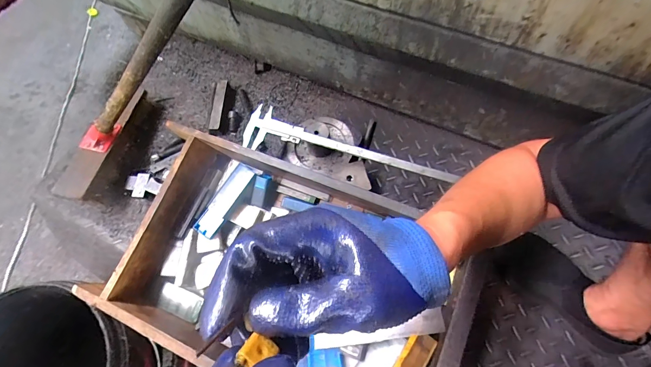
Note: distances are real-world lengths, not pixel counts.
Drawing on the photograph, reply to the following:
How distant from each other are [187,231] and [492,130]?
0.576 m

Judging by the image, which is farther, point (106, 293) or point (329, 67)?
point (329, 67)

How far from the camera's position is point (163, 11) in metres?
0.355

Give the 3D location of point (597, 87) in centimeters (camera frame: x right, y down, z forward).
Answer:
(32.4, -11.5, 37.9)

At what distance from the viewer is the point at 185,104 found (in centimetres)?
73.9

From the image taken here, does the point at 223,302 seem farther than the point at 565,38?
No

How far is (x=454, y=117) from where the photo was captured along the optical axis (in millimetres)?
605

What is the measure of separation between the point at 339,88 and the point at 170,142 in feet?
1.274

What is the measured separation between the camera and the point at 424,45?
43.4cm

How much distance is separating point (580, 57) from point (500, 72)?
83mm

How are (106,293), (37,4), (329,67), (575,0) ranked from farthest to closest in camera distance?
(37,4) > (329,67) > (106,293) > (575,0)

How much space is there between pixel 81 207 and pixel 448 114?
0.751m

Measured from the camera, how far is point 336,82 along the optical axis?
0.674m

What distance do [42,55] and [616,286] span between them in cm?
174.2

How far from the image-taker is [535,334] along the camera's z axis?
0.523 metres

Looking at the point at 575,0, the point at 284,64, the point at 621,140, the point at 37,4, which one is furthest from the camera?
the point at 37,4

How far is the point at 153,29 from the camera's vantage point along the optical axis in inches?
14.85

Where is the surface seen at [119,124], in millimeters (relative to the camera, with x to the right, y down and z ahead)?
(-417, -120, 642)

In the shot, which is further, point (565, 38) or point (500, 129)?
point (500, 129)

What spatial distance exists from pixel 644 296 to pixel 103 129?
0.855 m

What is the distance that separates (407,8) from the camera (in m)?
0.400

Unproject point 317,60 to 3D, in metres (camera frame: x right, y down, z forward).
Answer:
(-0.016, -0.248, 0.640)

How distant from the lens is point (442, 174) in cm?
54.5
